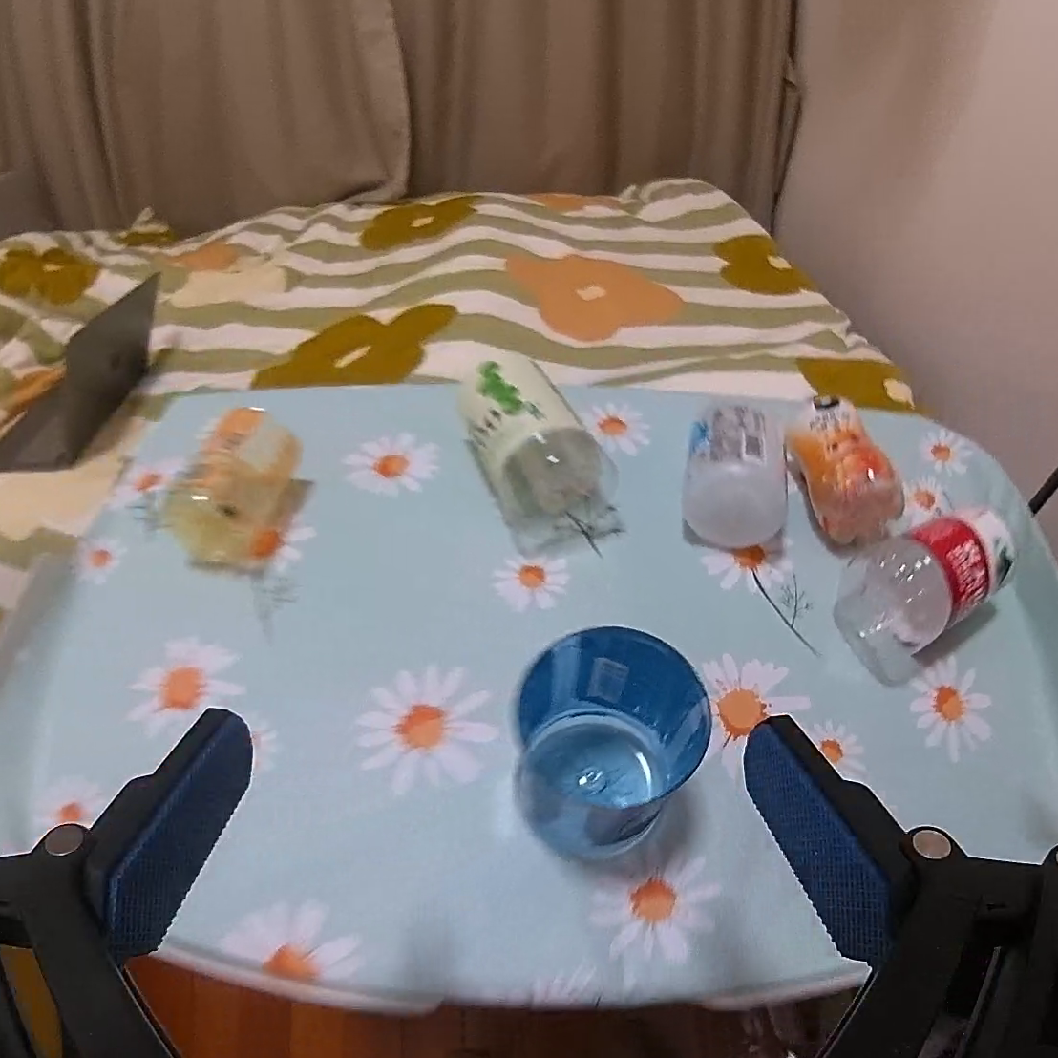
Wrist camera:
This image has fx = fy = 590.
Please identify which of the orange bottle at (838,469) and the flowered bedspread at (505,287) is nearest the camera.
The orange bottle.
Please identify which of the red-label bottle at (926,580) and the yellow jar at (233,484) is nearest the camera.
The red-label bottle.
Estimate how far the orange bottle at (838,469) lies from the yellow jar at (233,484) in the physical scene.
About 34.5 centimetres.
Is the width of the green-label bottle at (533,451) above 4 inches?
No.
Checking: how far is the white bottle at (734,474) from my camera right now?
About 29.3 centimetres.
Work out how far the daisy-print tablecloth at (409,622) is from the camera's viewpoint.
About 30.2 centimetres.
